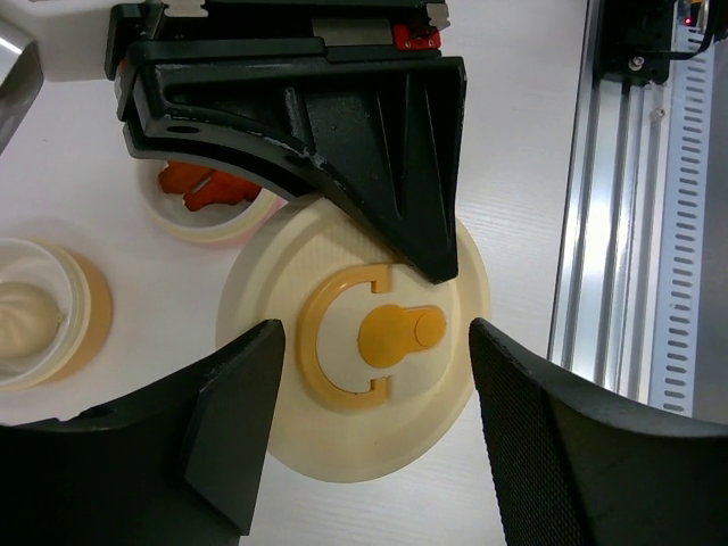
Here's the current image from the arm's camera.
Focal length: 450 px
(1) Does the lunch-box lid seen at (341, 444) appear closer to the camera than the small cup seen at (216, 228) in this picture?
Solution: yes
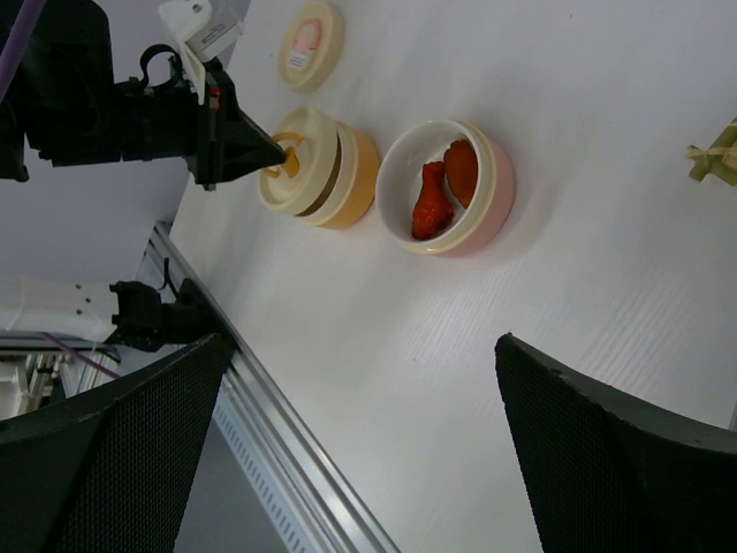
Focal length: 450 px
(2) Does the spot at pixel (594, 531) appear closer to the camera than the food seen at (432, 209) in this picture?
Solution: yes
